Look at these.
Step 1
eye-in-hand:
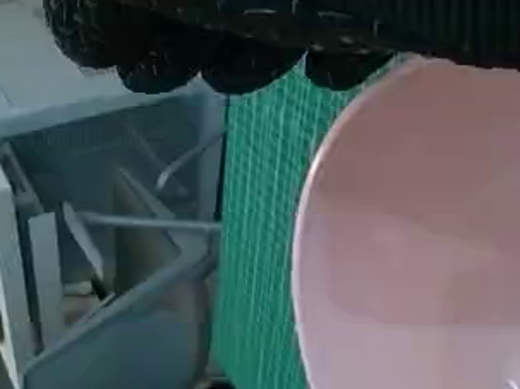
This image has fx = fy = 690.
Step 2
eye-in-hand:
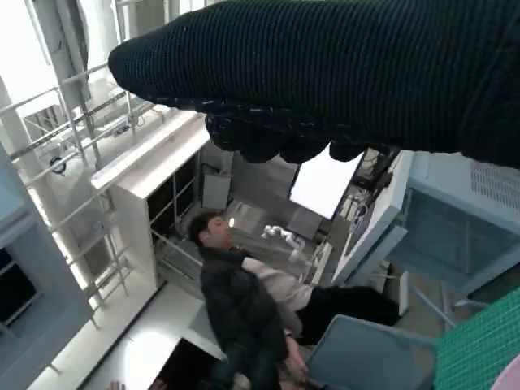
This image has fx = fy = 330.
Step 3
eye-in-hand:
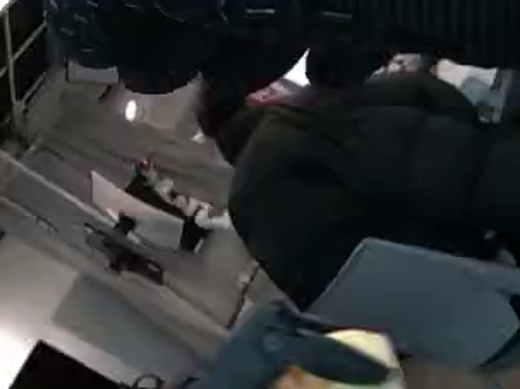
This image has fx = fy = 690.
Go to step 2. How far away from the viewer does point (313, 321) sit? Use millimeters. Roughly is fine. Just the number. 1218
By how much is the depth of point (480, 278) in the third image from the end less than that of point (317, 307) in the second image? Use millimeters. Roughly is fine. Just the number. 1026
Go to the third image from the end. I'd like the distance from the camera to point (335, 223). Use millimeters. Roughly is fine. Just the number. 186
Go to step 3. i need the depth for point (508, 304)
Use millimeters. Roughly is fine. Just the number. 1025
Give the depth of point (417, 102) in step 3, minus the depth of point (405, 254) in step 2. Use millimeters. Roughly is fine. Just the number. 181
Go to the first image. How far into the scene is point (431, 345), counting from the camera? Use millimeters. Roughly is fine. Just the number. 203
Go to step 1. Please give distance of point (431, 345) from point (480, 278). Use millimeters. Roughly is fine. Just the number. 24
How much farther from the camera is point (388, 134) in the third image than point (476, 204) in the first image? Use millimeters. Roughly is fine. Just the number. 800
